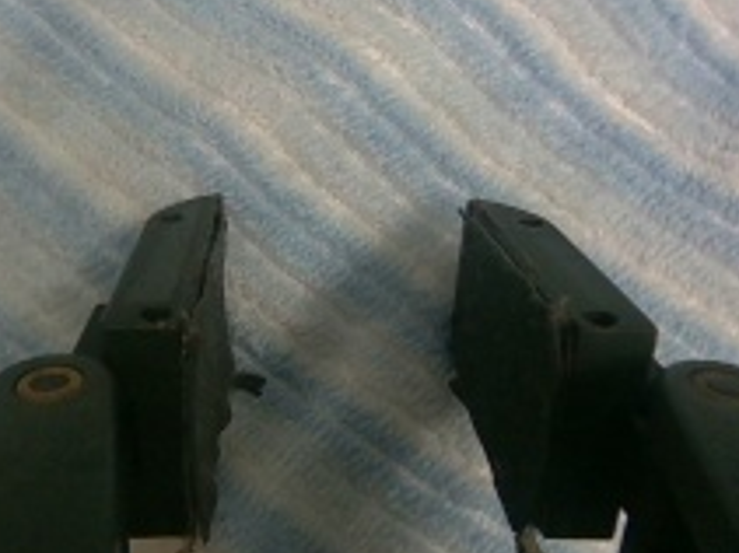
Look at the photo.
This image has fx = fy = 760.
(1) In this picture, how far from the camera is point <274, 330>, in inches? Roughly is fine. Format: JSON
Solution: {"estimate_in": 5}
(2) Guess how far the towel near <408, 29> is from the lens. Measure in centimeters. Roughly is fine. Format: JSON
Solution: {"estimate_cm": 12}
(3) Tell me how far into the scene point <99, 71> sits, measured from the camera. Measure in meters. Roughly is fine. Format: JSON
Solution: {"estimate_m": 0.11}
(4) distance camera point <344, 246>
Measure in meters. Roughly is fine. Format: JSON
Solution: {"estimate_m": 0.12}
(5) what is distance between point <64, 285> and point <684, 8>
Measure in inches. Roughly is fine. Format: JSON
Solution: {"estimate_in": 4}
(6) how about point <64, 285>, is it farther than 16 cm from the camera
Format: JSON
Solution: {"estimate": false}
